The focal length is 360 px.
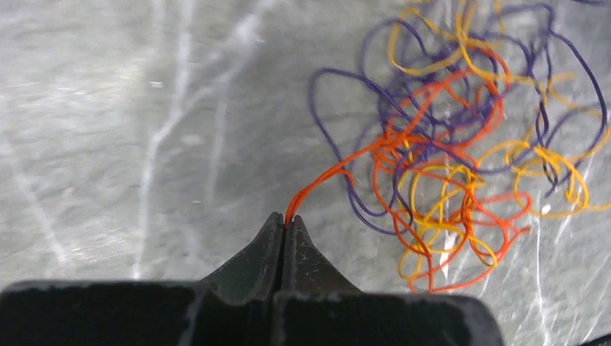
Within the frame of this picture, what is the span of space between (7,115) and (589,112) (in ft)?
1.10

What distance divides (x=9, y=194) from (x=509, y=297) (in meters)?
0.31

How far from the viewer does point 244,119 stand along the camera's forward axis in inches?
6.98

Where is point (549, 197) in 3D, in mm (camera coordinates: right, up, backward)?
(173, -17, -253)

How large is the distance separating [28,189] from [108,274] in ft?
0.17

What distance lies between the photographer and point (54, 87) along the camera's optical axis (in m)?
0.15

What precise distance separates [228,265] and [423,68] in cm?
16.1

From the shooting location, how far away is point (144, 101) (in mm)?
162

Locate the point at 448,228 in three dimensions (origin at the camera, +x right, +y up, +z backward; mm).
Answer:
(91, -35, -229)

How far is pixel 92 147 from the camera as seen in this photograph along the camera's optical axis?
15.9 cm

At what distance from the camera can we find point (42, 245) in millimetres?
162

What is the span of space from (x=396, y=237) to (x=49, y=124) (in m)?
0.19

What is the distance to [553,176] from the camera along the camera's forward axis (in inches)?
9.84

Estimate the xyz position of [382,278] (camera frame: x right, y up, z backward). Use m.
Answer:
(0.048, -0.066, -0.224)

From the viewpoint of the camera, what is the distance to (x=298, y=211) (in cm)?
19.7

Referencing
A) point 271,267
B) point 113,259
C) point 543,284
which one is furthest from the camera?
point 543,284

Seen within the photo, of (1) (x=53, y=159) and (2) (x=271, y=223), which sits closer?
(2) (x=271, y=223)

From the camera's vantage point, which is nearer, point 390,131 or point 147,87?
point 147,87

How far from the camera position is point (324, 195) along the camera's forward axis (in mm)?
199

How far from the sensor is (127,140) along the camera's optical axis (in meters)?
0.16

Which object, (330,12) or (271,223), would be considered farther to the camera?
(330,12)

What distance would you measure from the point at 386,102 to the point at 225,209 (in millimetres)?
104

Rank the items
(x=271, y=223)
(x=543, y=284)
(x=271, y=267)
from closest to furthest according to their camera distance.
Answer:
(x=271, y=267)
(x=271, y=223)
(x=543, y=284)
